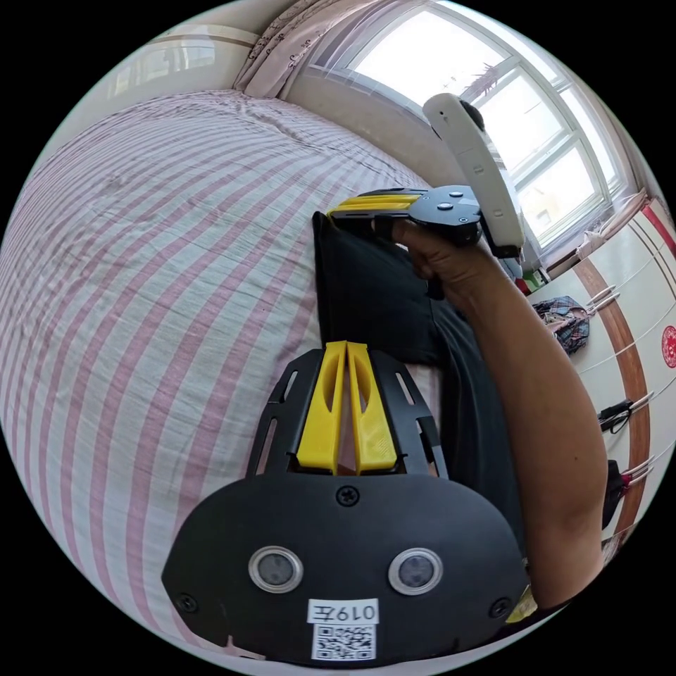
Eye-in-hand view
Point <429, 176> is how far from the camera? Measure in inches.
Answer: 42.8 inches.
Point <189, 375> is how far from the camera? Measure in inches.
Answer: 4.4 inches.
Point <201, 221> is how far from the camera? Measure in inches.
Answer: 6.1 inches.
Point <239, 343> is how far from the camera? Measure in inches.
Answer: 5.4 inches.
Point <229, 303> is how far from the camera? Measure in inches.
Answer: 5.7 inches.
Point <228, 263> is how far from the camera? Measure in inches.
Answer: 6.2 inches.
